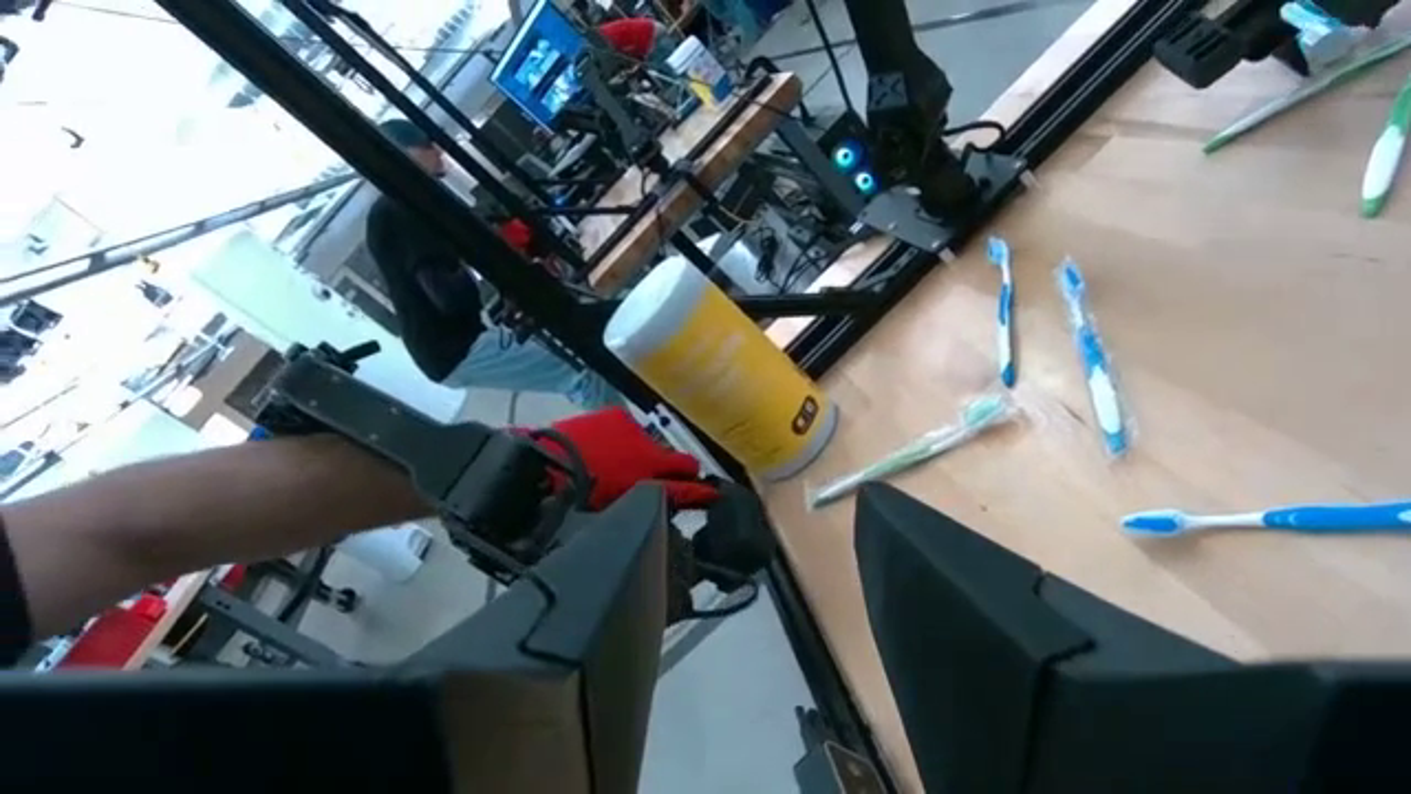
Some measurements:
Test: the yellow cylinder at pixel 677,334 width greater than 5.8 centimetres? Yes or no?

yes

